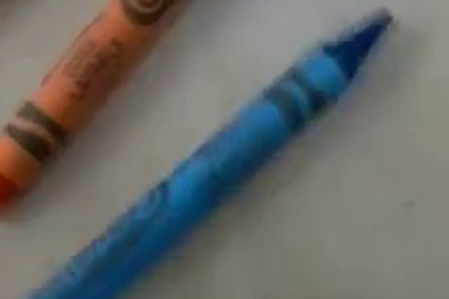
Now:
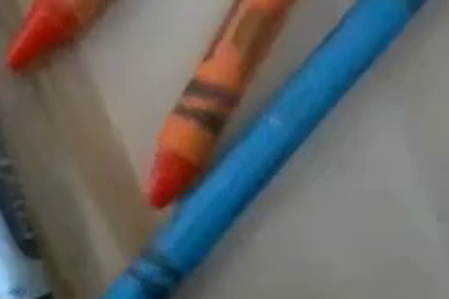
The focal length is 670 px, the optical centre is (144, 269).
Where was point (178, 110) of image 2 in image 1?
[8, 128]
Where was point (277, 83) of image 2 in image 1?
[115, 122]
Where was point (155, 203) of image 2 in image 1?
out of view
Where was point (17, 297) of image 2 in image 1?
out of view
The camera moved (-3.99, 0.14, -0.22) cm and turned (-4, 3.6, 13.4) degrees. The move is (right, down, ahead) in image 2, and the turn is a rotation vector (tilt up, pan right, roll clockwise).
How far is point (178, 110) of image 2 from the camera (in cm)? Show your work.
In image 1: (8, 128)
Lens distortion: small
With the camera's turn undone = (8, 128) rotated by (4, -3.6, -13.4) degrees = (-74, 118)
Shift in x = -74 − 178 = -252 px
Pixels from centre = -74 − 144 = -218 px
Depth = (focal length × move right − pixels from centre × move ahead) ÷ shift = (670 × (-3.99) − (-218) × (-0.22)) ÷ (-252) = (-2673.3 − 47.96) ÷ (-252) = -2721.26 ÷ (-252) = 10.8 cm
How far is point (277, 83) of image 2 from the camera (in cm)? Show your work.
In image 1: (115, 122)
Lens distortion: small
With the camera's turn undone = (115, 122) rotated by (4, -3.6, -13.4) degrees = (32, 87)
Shift in x = 32 − 277 = -245 px
Pixels from centre = 32 − 144 = -112 px
Depth = (focal length × move right − pixels from centre × move ahead) ÷ shift = (670 × (-3.99) − (-112) × (-0.22)) ÷ (-245) = (-2673.3 − 24.64) ÷ (-245) = -2697.94 ÷ (-245) = 11.0 cm
